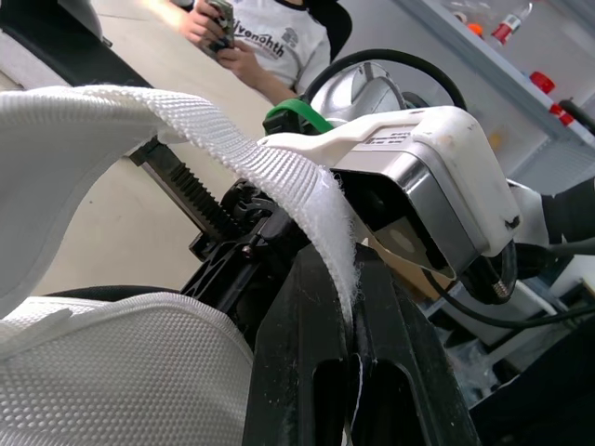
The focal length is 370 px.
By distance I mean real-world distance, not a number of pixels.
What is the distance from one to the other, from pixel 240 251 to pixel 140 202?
0.122 meters

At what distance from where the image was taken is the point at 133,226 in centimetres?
20.4

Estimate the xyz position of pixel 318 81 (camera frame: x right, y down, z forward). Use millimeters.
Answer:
(10, -75, 190)

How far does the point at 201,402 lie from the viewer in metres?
0.090

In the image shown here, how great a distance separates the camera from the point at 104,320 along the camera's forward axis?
9.1 centimetres

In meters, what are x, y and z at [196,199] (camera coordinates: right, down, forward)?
(-0.040, -0.010, 0.143)

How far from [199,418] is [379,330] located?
0.054 metres

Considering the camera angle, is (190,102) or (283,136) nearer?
(190,102)

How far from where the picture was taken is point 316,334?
6.1 centimetres

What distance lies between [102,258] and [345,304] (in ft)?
0.488

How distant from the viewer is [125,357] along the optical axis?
88 millimetres

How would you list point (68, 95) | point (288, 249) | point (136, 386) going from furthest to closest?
point (288, 249) → point (136, 386) → point (68, 95)

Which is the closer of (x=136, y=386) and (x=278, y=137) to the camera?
(x=136, y=386)

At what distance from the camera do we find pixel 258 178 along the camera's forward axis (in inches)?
2.71

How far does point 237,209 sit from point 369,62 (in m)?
0.111

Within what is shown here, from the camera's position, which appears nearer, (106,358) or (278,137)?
(106,358)

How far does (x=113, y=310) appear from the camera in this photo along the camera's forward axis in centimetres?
9.4

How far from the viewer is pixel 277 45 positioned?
968 mm

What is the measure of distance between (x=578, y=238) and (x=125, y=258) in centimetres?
30.8

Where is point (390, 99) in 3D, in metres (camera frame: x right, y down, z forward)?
(0.050, -0.068, 0.196)

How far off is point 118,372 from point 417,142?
0.093 m

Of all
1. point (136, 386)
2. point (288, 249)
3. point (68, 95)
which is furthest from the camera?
point (288, 249)

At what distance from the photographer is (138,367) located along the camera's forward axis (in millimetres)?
88
